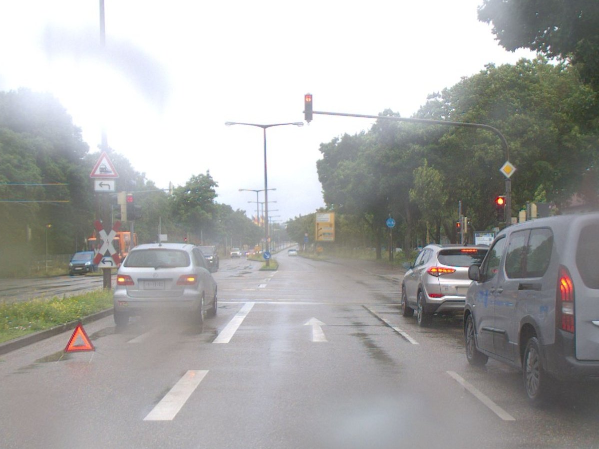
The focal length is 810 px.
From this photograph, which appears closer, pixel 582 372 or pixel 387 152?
pixel 582 372

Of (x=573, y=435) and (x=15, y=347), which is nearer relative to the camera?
(x=573, y=435)

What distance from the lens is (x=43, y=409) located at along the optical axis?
1085 cm

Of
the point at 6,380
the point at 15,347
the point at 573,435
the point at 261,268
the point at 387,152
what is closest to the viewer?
the point at 573,435

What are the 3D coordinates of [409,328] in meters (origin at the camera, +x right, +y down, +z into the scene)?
(2.15, 1.94, 15.71)

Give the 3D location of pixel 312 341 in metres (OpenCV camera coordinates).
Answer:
(0.21, 1.79, 12.85)

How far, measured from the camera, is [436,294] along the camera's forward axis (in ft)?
51.7

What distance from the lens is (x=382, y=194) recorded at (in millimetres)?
63533

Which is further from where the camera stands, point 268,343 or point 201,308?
point 201,308

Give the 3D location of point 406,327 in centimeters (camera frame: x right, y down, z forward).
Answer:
(208, 191, 1563)

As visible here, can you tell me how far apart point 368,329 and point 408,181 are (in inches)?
1860

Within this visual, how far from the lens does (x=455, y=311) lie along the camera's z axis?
15681 mm

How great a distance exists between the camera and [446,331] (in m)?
15.6

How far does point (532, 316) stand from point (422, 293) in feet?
28.5

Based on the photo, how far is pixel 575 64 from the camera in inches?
756

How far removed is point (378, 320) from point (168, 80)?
427 inches

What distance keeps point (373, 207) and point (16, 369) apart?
65.1m

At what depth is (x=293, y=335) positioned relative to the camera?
14.0 metres

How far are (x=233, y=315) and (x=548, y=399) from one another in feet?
39.7

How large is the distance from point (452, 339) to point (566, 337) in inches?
335

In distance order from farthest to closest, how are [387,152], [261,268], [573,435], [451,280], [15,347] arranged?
1. [387,152]
2. [261,268]
3. [451,280]
4. [15,347]
5. [573,435]

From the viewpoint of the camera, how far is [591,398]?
7014 millimetres

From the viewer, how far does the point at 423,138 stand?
6200 cm
